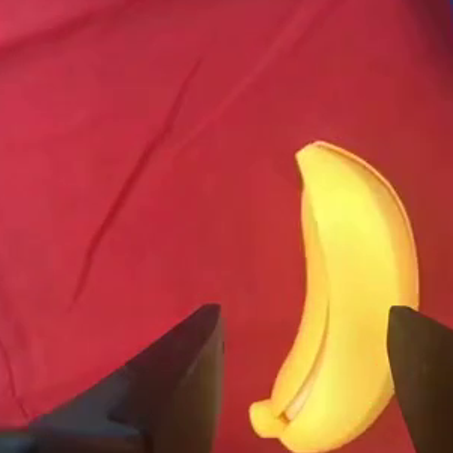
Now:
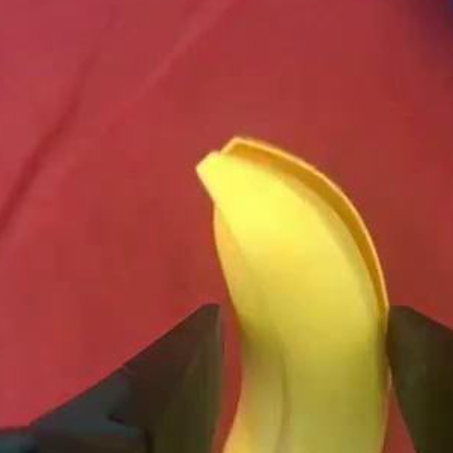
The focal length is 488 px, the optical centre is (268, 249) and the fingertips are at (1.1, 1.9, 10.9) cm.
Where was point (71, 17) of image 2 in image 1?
[173, 51]
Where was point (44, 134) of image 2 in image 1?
[152, 137]
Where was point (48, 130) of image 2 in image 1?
[156, 133]
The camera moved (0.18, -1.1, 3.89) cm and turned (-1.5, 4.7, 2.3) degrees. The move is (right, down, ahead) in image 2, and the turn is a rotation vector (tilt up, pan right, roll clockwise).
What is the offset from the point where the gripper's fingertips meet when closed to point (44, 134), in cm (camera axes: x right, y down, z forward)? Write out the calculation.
In image 1: (152, 137)
Lens distortion: small
With the camera's turn undone = (152, 137) rotated by (1.5, -4.7, -2.3) degrees = (103, 126)
Shift in x = 103 - 44 = 59 px
Pixels from centre = 103 - 268 = -165 px
Depth = (focal length × move right - pixels from centre × move ahead) / shift = (488 × 0.18 - (-165) × 3.89) / 59 = (87.84 - (-641.85)) / 59 = 729.69 / 59 = 12.4 cm
Right of the camera = (x - centre x) × depth / focal length = (44 - 268) × 12.4 / 488 = -5.7 cm
Down from the camera = (y - centre y) × depth / focal length = (134 - 249) × 12.4 / 488 = -2.9 cm
Offset = (right, down, depth) - fingertips = (-5.7, -2.9, 12.4) - (1.1, 1.9, 10.9) = (-6.8, -4.8, 1.5) cm
Between the fingers? no
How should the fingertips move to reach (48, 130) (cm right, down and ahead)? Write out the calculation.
In image 1: (156, 133)
Lens distortion: small
With the camera's turn undone = (156, 133) rotated by (1.5, -4.7, -2.3) degrees = (107, 122)
Shift in x = 107 - 48 = 59 px
Pixels from centre = 107 - 268 = -161 px
Depth = (focal length × move right - pixels from centre × move ahead) / shift = (488 × 0.18 - (-161) × 3.89) / 59 = (87.84 - (-626.29)) / 59 = 714.13 / 59 = 12.1 cm
Right of the camera = (x - centre x) × depth / focal length = (48 - 268) × 12.1 / 488 = -5.5 cm
Down from the camera = (y - centre y) × depth / focal length = (130 - 249) × 12.1 / 488 = -3.0 cm
Offset = (right, down, depth) - fingertips = (-5.5, -3.0, 12.1) - (1.1, 1.9, 10.9) = (-6.6, -4.9, 1.2) cm
Between the fingers? no
